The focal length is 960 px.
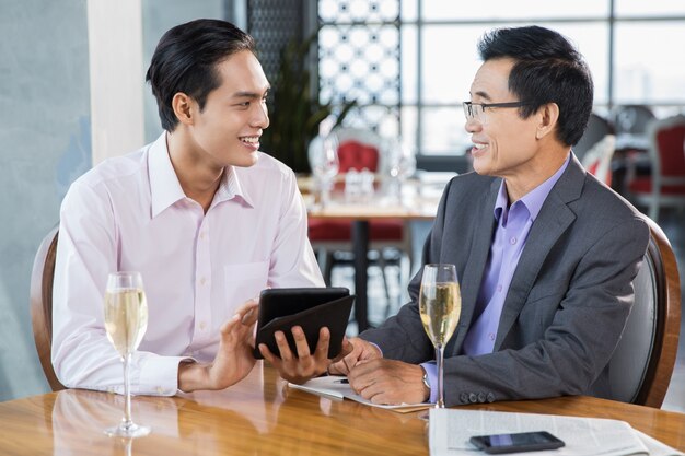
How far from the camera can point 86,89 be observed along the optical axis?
2715 mm

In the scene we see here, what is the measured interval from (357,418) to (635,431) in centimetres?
42

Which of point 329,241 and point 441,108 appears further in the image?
point 441,108

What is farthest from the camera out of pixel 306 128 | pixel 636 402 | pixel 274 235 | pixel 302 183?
pixel 306 128

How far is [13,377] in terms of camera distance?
275 cm

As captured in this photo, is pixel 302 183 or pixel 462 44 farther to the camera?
pixel 462 44

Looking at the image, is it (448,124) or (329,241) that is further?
(448,124)

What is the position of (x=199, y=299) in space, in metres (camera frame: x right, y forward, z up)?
(-0.31, 2.09, -0.15)

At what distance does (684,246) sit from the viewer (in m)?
8.11

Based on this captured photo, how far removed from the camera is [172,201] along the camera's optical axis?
208cm

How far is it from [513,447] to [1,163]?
183cm

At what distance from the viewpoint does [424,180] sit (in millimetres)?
5227

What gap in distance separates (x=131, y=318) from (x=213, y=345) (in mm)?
703

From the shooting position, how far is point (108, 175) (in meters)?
2.06

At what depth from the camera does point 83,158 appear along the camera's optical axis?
2744 millimetres

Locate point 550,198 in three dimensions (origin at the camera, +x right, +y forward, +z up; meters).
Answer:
(0.42, 1.93, 0.06)

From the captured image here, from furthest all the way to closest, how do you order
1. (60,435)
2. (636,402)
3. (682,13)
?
(682,13) → (636,402) → (60,435)

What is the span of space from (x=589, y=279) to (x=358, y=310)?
3.05m

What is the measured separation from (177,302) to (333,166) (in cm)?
247

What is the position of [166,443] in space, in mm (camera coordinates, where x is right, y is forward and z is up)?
(-258, 1411, -317)

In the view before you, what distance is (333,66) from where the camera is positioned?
10.0 m

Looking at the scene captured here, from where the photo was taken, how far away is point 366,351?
6.25 ft

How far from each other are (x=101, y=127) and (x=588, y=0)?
8.54m
